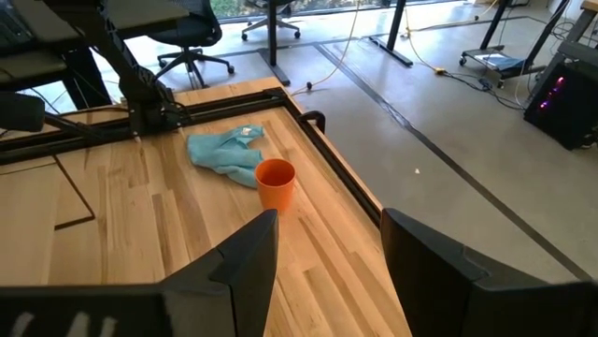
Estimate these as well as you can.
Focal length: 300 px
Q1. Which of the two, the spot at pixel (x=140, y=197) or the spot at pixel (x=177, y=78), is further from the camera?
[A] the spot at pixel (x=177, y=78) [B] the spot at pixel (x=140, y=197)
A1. A

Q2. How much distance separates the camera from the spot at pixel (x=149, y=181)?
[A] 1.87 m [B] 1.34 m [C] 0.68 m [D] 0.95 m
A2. C

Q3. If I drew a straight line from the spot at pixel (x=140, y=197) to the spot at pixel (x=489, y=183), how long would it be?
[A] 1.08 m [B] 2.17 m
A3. B

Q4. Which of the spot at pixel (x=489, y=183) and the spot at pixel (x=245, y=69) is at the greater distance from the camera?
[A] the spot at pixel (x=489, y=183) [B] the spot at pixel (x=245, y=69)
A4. B

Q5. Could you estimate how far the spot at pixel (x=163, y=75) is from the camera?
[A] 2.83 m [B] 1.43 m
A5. A

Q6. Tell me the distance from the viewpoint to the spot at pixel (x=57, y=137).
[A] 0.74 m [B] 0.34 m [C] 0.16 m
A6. A

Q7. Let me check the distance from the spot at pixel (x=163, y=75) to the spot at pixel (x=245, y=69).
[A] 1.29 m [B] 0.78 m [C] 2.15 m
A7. B

